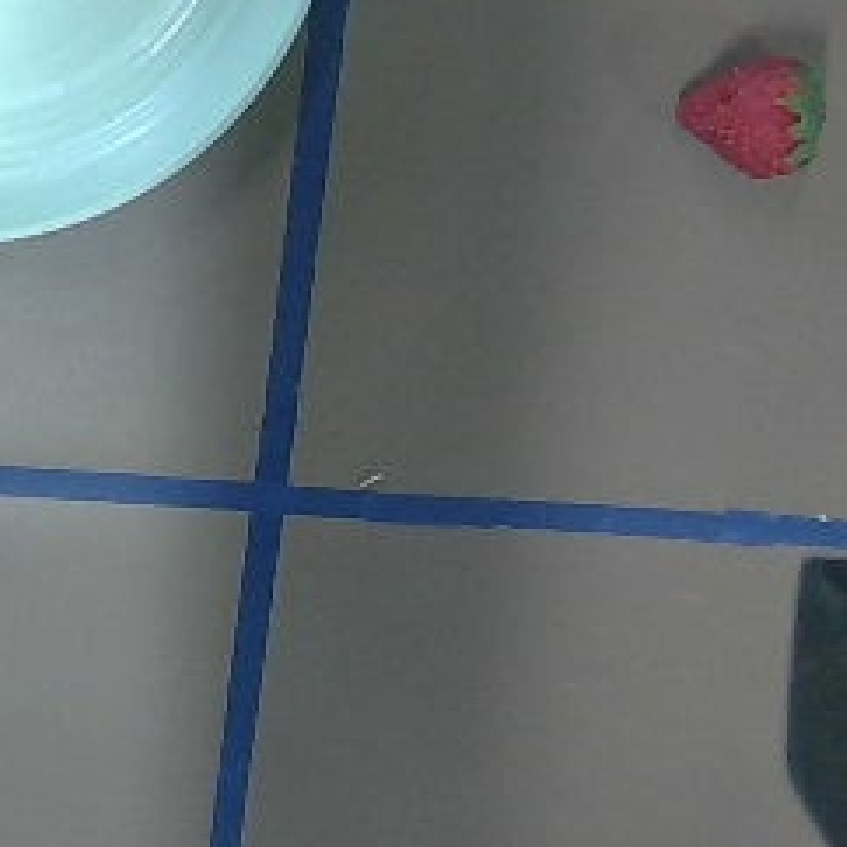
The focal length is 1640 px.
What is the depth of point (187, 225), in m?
0.457
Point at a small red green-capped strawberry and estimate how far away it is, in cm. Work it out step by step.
Location: (757, 110)
Endpoints: (677, 117), (824, 117)
Apparent size = 824 - 677 = 147 px
Actual size ≈ 3.8 cm
Depth = focal length · actual size / apparent size = 1640 · 3.8 / 147 = 42.4 cm
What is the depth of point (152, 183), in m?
0.425
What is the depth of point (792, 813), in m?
0.532
